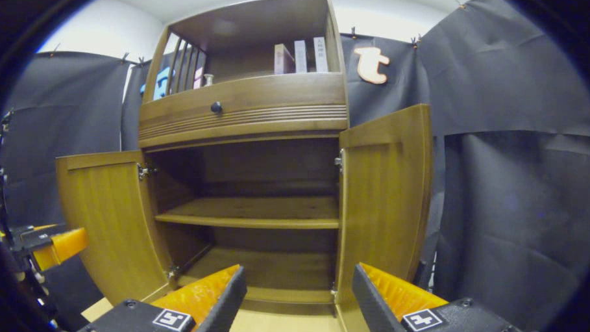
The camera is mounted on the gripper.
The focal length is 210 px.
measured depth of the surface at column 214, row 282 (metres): 0.108
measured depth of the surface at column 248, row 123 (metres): 0.455
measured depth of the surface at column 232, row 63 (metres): 0.862
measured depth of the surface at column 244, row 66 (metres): 0.859
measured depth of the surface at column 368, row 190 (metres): 0.263
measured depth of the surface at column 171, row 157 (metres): 0.647
